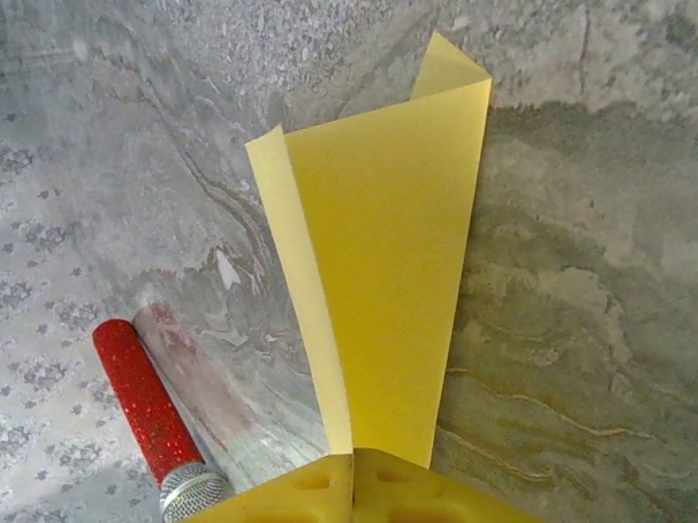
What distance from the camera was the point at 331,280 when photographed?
0.114 m

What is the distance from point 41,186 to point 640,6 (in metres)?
0.792

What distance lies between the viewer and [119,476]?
677mm

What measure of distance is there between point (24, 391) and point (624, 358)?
741 mm

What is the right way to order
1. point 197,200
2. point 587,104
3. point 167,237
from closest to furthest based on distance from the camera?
1. point 587,104
2. point 197,200
3. point 167,237

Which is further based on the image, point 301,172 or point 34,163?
point 34,163

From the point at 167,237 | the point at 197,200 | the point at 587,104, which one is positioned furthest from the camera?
the point at 167,237

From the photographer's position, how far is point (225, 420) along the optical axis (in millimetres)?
329

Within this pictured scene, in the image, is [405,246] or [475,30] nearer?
[475,30]

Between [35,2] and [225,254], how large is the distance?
0.909 feet

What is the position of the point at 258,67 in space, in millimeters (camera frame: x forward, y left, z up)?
(145, 25, 53)

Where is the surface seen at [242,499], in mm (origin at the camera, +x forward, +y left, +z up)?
(72, 15, -33)

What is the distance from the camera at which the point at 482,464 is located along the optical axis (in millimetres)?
122

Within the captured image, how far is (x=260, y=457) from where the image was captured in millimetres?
293

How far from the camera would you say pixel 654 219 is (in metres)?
0.071

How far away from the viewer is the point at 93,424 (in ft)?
2.220

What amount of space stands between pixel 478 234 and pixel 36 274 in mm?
730

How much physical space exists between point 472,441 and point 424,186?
6.3 centimetres

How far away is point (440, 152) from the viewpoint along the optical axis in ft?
0.310

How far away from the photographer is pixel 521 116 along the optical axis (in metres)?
0.083

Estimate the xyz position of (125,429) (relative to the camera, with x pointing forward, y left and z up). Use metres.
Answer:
(0.693, 0.300, -0.226)

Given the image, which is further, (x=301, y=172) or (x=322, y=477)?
(x=301, y=172)

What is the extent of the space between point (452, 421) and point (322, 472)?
0.178 feet
